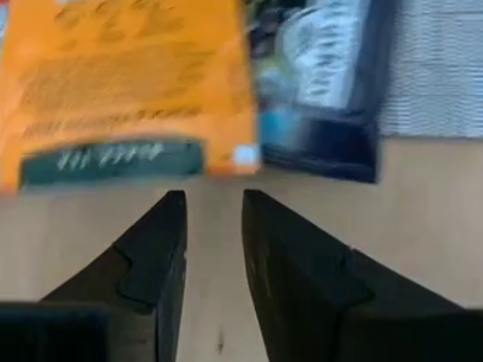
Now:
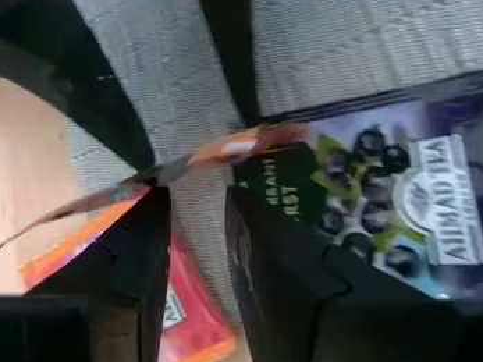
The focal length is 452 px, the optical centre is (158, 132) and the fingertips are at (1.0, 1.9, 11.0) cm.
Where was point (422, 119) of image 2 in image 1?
out of view
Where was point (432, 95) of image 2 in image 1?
out of view
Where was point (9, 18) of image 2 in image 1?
out of view
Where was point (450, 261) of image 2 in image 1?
[308, 99]
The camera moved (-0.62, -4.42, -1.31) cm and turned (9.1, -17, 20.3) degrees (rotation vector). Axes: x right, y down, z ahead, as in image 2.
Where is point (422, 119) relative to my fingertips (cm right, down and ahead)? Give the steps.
Same point in image 1: out of view, so can't triangulate
Depth by eye ~ 12.6 cm
Right of the camera = (x - centre x) * depth / focal length = (422 - 158) * 12.6 / 452 = 7.4 cm
Down from the camera = (y - centre y) * depth / focal length = (119 - 132) * 12.6 / 452 = -0.4 cm
From the fingertips = (right, down, depth) - fingertips = (7.4, -0.4, 12.6) - (1.0, 1.9, 11.0) = (6.4, -2.3, 1.6) cm
Between the fingers? no
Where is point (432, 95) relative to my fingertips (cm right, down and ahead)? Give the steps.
Same point in image 1: out of view, so can't triangulate
Depth by eye ~ 12.5 cm
Right of the camera = (x - centre x) * depth / focal length = (432 - 158) * 12.5 / 452 = 7.6 cm
Down from the camera = (y - centre y) * depth / focal length = (95 - 132) * 12.5 / 452 = -1.0 cm
From the fingertips = (right, down, depth) - fingertips = (7.6, -1.0, 12.5) - (1.0, 1.9, 11.0) = (6.6, -2.9, 1.5) cm
Between the fingers? no
